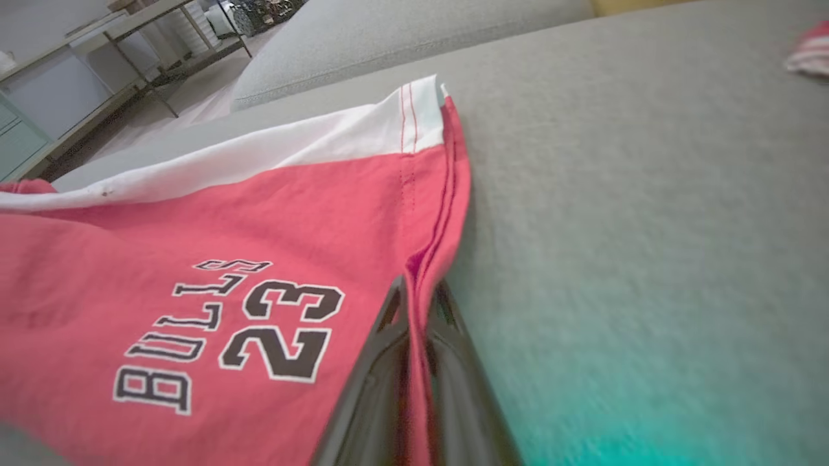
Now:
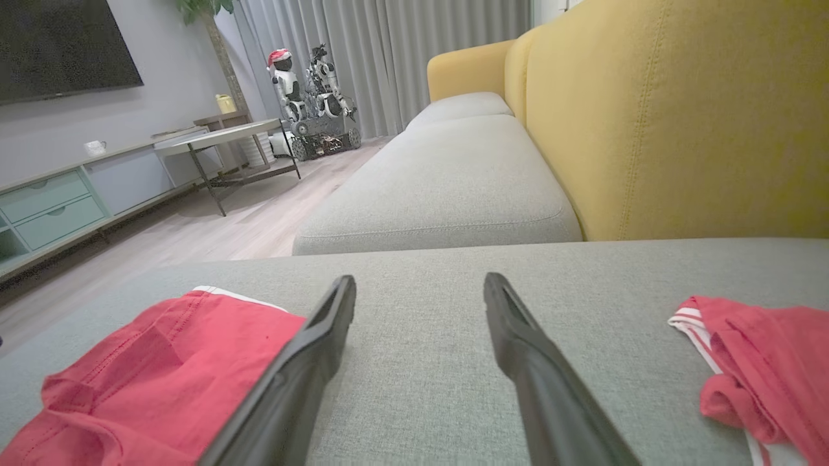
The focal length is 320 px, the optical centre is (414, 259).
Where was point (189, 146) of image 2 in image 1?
[106, 35]
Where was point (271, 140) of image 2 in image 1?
[208, 16]
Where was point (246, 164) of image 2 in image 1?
[188, 54]
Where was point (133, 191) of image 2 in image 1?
[68, 107]
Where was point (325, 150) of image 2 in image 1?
[274, 17]
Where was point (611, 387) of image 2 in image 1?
[710, 167]
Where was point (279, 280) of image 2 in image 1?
[189, 140]
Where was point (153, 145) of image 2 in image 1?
[68, 45]
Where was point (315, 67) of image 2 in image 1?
out of view
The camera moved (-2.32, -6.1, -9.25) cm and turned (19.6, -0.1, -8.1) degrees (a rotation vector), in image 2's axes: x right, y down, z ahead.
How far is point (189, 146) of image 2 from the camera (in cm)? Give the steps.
Match in image 1: (106, 35)
Lens distortion: too large to triangulate
Estimated depth ~ 180.5 cm
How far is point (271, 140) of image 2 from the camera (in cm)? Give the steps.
Match in image 1: (208, 16)
Lens distortion: too large to triangulate
Estimated depth ~ 337.4 cm
